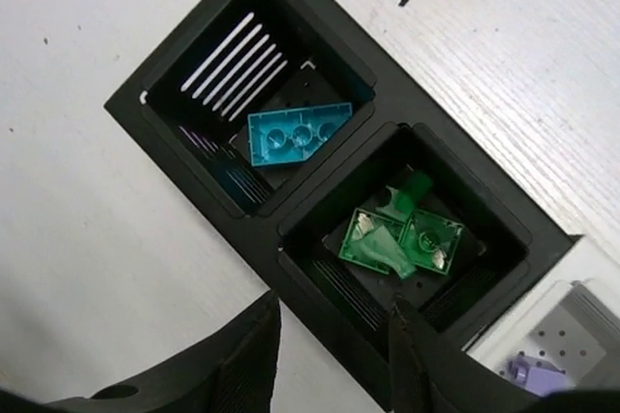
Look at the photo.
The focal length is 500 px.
Q1. Does the green lego at x=431, y=236 have a width above 50 millimetres? Answer yes or no.
A1. no

Q2. Without touching the camera, which way should the green lego at x=431, y=236 be moved sideways so that it's centred horizontally in the frame?
A2. left

